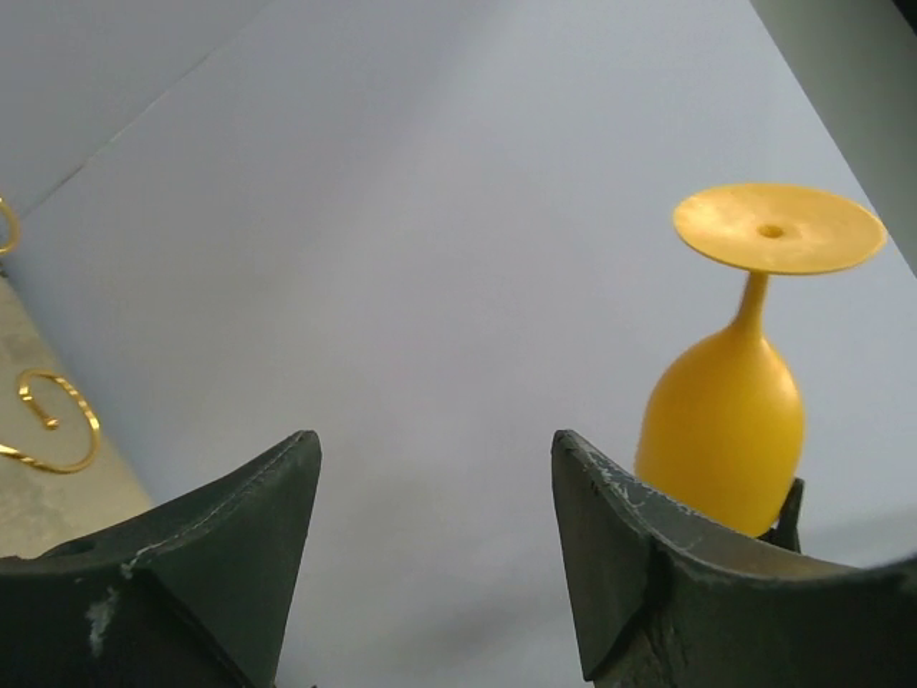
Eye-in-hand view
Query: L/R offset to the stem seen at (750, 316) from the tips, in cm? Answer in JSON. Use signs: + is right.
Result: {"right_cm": 13.8}
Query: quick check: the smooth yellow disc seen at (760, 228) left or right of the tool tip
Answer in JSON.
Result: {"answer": "right"}
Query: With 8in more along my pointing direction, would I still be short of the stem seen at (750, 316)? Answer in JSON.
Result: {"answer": false}
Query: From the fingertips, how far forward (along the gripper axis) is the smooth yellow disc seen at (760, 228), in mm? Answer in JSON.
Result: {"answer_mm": 105}
